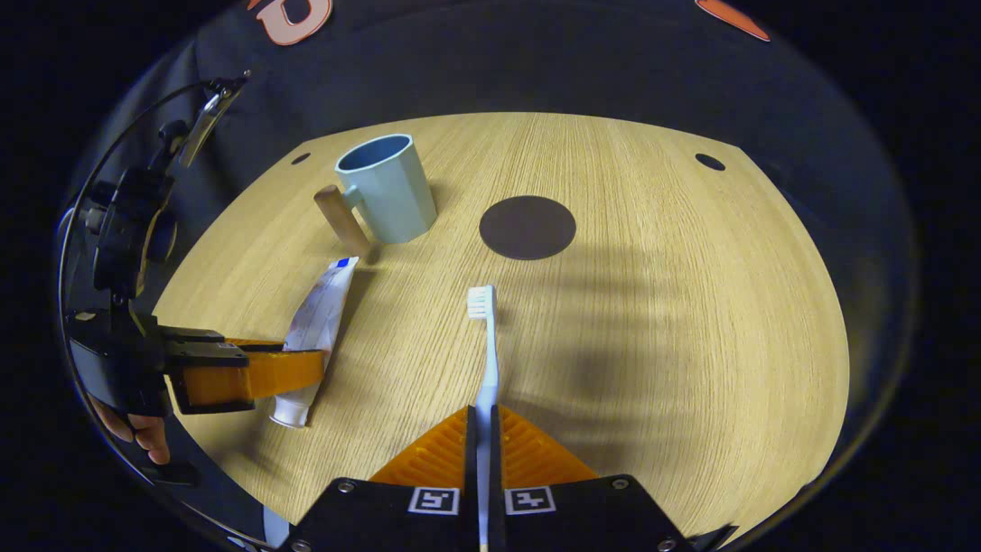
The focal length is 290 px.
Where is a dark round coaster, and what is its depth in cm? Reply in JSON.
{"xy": [526, 223], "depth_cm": 24.1}
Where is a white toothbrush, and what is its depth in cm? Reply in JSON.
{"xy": [481, 295], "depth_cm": 17.9}
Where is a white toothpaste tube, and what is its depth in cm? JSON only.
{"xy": [313, 332], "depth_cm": 18.9}
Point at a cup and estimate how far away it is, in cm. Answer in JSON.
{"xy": [378, 167], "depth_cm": 19.2}
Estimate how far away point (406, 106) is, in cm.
47.6
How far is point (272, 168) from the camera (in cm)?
51.4
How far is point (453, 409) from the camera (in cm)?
16.0
